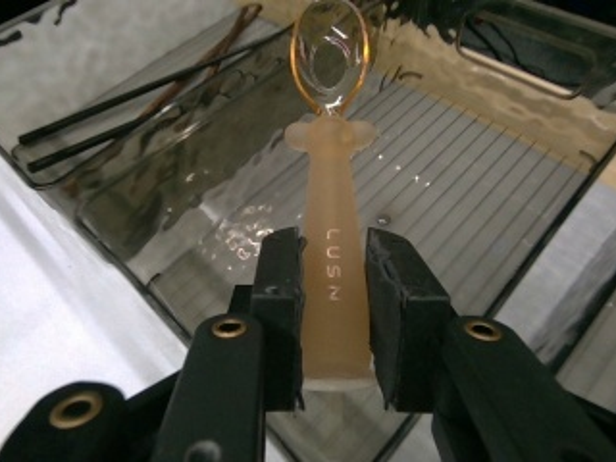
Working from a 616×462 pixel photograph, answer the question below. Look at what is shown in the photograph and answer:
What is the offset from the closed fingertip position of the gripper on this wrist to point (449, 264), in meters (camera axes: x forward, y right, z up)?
(0.122, 0.074, -0.012)

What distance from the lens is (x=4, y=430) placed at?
199 mm

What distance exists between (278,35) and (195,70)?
12.7 cm

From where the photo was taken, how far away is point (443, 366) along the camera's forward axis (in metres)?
0.07

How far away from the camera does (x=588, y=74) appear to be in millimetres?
246

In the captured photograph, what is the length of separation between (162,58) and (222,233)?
0.641ft

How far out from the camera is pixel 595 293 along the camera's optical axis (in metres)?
0.15

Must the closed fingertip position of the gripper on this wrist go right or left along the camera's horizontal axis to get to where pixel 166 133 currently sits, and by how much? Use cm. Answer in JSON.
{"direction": "left", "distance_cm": 7.5}

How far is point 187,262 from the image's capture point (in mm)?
244

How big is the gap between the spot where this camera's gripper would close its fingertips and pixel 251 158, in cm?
15.9

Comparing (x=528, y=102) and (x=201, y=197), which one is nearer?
(x=201, y=197)

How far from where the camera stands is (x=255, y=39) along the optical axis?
36.3 cm

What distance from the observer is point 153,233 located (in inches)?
9.41

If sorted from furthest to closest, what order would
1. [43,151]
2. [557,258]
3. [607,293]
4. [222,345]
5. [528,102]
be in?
1. [43,151]
2. [528,102]
3. [557,258]
4. [607,293]
5. [222,345]

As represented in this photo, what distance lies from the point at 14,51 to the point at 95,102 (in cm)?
6.6

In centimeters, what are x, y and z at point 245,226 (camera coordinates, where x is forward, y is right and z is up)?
(25.7, -3.9, 0.3)

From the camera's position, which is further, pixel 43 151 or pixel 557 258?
pixel 43 151

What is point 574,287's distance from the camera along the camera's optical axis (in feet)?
0.72

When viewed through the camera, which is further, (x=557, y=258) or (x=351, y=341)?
(x=557, y=258)

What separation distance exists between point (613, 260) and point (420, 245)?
0.10 metres

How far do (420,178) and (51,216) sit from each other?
0.800 ft

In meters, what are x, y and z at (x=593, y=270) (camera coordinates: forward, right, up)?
(0.217, 0.145, -0.020)

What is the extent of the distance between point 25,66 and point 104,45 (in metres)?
0.06

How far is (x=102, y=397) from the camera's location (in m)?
0.06

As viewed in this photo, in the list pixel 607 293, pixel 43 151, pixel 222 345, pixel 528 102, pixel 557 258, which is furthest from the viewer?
pixel 43 151

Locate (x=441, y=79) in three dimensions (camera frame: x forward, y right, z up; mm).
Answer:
(309, 97, 110)

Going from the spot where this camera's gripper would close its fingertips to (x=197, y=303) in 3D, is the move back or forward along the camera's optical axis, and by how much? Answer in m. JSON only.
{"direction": "forward", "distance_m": 0.117}
